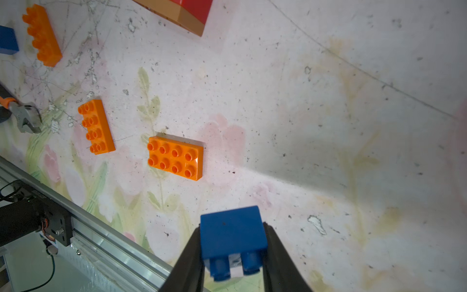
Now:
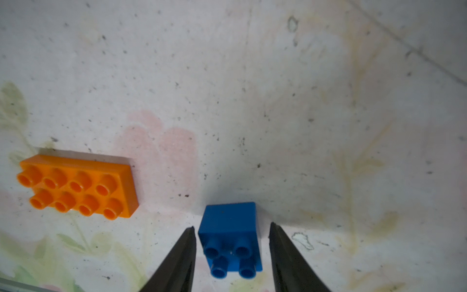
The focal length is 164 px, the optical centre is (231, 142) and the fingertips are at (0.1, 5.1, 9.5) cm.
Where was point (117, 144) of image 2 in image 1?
[199, 133]
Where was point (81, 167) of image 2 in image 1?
[178, 143]
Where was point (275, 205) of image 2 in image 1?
[295, 188]
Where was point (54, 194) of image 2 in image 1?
[160, 158]
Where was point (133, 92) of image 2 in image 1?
[215, 104]
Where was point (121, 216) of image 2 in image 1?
[192, 179]
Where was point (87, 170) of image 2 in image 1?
[181, 145]
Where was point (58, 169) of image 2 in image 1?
[167, 143]
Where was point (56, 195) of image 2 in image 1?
[161, 158]
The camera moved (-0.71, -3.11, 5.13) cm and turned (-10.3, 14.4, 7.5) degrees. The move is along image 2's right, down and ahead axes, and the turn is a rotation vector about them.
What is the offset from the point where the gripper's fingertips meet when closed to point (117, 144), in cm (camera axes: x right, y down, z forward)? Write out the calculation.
In image 1: (199, 133)
Lens distortion: small
With the camera's turn undone = (199, 133) rotated by (10.3, -14.4, -7.5) degrees = (148, 108)
Disparity in y = 108 - 144 = -36 px
Pixels from centre = 108 - 142 = -34 px
Depth = (focal length * move down - pixels from centre * move ahead) / disparity = (164 * (-3.11) - (-34) * 5.13) / (-36) = (-510.04 - (-174.42)) / (-36) = -335.62 / (-36) = 9.3 cm
Right of the camera = (x - centre x) * depth / focal length = (117 - 231) * 9.3 / 164 = -6.5 cm
Down from the camera = (y - centre y) * depth / focal length = (144 - 142) * 9.3 / 164 = 0.1 cm
Offset = (right, down, depth) - fingertips = (-6.5, 0.1, 9.3) - (0.1, 5.1, 9.5) = (-6.6, -5.0, -0.2) cm
Between the fingers? no
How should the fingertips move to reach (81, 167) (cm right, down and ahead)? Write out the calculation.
In image 1: (178, 143)
Lens distortion: small
With the camera's turn undone = (178, 143) rotated by (10.3, -14.4, -7.5) degrees = (125, 122)
Disparity in y = 122 - 167 = -45 px
Pixels from centre = 122 - 142 = -20 px
Depth = (focal length * move down - pixels from centre * move ahead) / disparity = (164 * (-3.11) - (-20) * 5.13) / (-45) = (-510.04 - (-102.6)) / (-45) = -407.44 / (-45) = 9.1 cm
Right of the camera = (x - centre x) * depth / focal length = (81 - 231) * 9.1 / 164 = -8.3 cm
Down from the camera = (y - centre y) * depth / focal length = (167 - 142) * 9.1 / 164 = 1.4 cm
Offset = (right, down, depth) - fingertips = (-8.3, 1.4, 9.1) - (0.1, 5.1, 9.5) = (-8.4, -3.7, -0.4) cm
Between the fingers? no
